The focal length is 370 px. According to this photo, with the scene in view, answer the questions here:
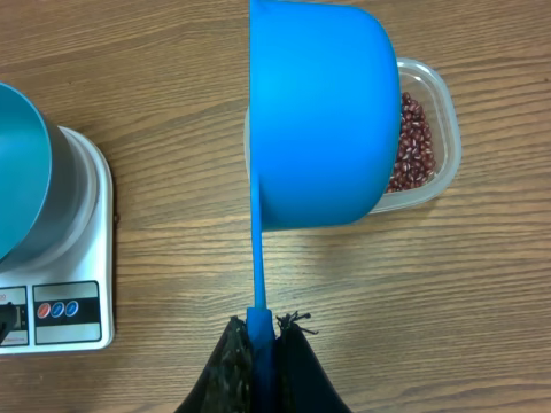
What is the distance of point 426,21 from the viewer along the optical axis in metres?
0.370

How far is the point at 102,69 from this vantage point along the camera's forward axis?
16.09 inches

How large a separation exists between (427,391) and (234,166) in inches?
10.29

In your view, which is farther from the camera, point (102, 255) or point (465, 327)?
point (102, 255)

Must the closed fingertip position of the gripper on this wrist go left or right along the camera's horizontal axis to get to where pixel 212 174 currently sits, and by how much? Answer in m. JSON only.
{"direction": "left", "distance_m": 0.061}

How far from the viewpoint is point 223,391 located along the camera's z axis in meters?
0.060

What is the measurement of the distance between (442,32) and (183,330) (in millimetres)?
382

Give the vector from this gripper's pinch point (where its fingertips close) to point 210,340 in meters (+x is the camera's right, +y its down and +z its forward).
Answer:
(-0.059, 0.087, 0.244)

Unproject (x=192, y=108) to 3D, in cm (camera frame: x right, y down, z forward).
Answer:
(-8.6, -10.2, 38.5)

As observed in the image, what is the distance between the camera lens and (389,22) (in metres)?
0.376

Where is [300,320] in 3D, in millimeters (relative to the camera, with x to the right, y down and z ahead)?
(22, 102, 332)

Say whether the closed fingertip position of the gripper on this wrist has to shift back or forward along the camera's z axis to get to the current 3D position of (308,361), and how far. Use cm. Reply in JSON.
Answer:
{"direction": "back", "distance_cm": 2.6}

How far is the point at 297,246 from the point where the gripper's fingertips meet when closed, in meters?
0.251

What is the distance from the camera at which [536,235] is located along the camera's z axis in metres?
0.319

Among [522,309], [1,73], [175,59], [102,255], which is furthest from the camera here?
[1,73]

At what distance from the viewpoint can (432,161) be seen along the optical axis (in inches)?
11.46

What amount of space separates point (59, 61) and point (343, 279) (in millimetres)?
393

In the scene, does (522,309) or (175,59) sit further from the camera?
(175,59)

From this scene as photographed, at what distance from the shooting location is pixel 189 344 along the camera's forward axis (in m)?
0.341

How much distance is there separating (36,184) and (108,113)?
0.103m

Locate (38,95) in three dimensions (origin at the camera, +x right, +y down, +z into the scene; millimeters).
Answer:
(-266, -124, 413)

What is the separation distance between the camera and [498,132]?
34.0 cm

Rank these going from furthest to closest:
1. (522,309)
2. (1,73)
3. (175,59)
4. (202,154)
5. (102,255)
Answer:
1. (1,73)
2. (175,59)
3. (202,154)
4. (102,255)
5. (522,309)

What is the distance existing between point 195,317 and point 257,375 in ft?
0.948

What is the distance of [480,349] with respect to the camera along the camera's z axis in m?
0.309

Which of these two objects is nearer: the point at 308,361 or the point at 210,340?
the point at 308,361

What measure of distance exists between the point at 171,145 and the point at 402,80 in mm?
227
